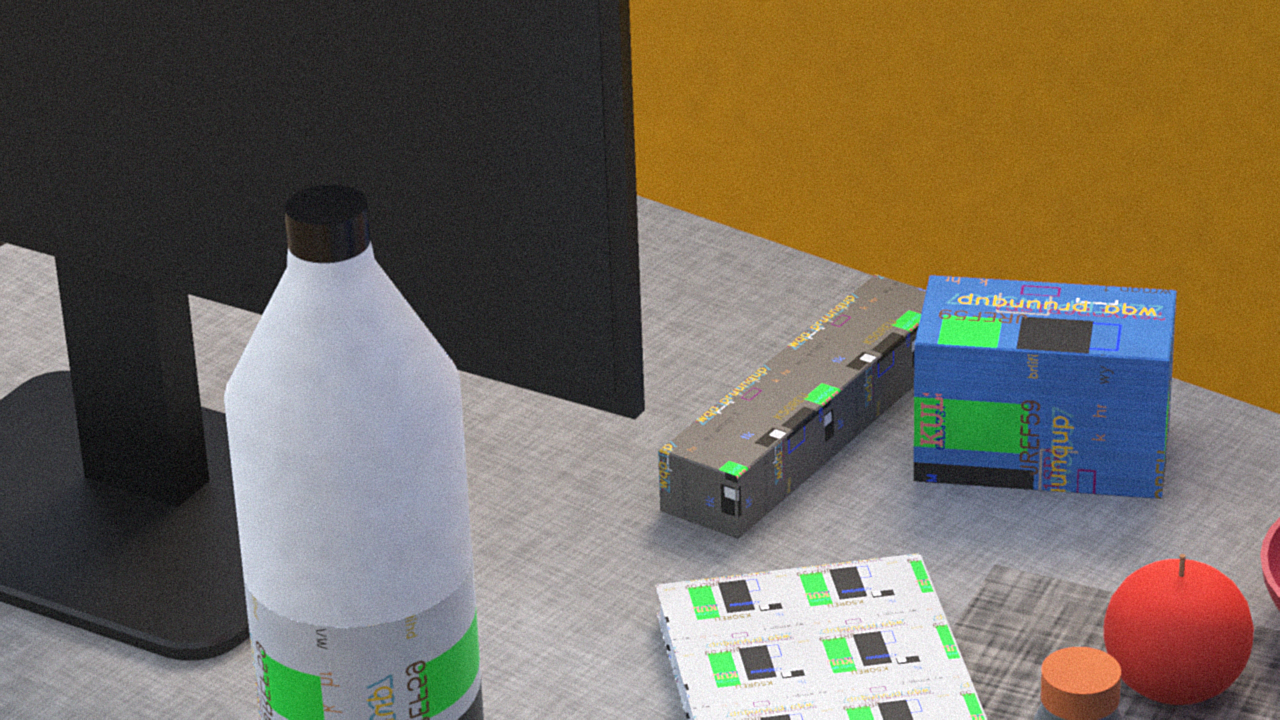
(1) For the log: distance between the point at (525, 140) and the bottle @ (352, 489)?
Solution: The distance is about 0.20 metres.
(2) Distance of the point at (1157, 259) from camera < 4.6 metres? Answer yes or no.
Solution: yes
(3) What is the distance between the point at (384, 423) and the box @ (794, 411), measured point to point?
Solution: ~0.41 metres
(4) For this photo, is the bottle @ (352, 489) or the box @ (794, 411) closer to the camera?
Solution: I'd say the bottle.
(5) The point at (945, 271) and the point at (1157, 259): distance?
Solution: They're about 0.16 metres apart.
